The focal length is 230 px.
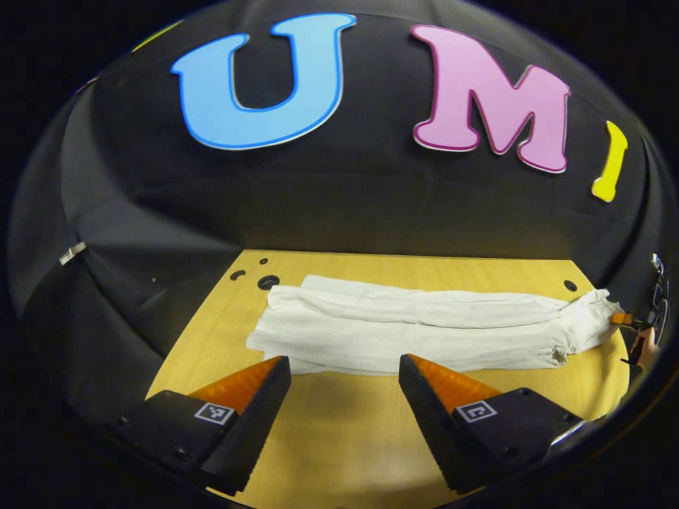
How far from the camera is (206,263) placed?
2.028 feet

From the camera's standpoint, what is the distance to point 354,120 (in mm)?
295

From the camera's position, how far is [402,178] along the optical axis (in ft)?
1.234

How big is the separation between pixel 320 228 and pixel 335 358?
12.69 inches

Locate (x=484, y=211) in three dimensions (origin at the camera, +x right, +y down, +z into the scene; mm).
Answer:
(309, -108, 407)

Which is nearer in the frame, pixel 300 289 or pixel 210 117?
pixel 210 117

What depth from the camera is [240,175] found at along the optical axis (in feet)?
1.286

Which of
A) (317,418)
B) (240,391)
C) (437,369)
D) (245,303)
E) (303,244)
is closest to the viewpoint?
(240,391)

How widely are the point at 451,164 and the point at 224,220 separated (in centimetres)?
52.0

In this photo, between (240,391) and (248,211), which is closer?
(240,391)

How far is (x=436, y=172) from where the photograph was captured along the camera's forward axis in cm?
35.4

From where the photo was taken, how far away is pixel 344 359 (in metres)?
0.335

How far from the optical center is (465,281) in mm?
487

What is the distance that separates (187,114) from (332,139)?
279 mm

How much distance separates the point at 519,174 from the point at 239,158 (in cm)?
54.1

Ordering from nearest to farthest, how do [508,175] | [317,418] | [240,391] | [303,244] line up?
1. [240,391]
2. [317,418]
3. [508,175]
4. [303,244]

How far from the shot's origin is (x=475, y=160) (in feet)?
1.037

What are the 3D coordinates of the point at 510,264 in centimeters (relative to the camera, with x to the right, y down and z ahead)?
(49.5, 3.1, 52.2)

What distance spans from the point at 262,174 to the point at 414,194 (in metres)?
0.294

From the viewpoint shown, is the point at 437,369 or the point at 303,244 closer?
the point at 437,369

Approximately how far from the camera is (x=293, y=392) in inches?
11.28

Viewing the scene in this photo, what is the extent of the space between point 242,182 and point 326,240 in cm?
25.8

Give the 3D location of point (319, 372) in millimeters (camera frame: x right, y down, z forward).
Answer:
(-33, 215, 318)
